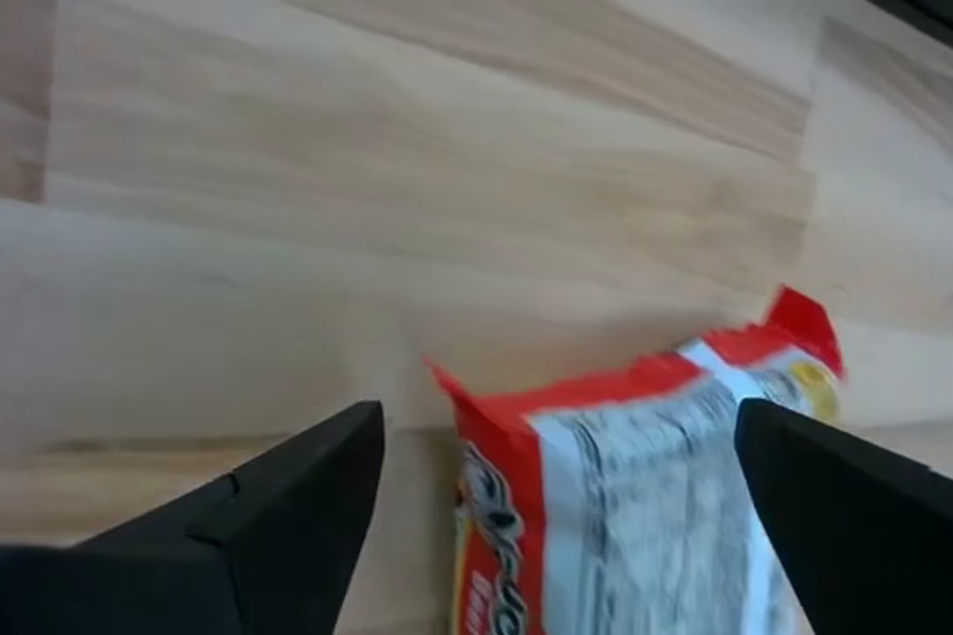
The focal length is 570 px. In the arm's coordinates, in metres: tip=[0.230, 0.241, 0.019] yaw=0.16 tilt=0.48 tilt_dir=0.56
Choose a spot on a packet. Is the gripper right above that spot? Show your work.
Packet: pixel (630, 494)
Spot straight below the gripper: (564, 422)
Offset right in the image ~ 0.006 m
Offset up in the image ~ -0.010 m
Image right, in the arm's axes = (cos(yaw), sin(yaw)) = (cos(0.16), sin(0.16)) = (0.987, 0.159)
Image up, in the arm's axes = (-sin(yaw), cos(yaw)) = (-0.159, 0.987)
Move = offset right * image right + offset up * image up = 0.006 * (0.987, 0.159) + (-0.010) * (-0.159, 0.987) = (0.008, -0.009) m
Goal = tip + move = (0.230, 0.241) + (0.008, -0.009) = (0.238, 0.232) m
Length of the move = sqrt(0.008**2 + (-0.009)**2) = 0.012 m
Lined up (within 0.02 m)? 0.012 < 0.02, so yes
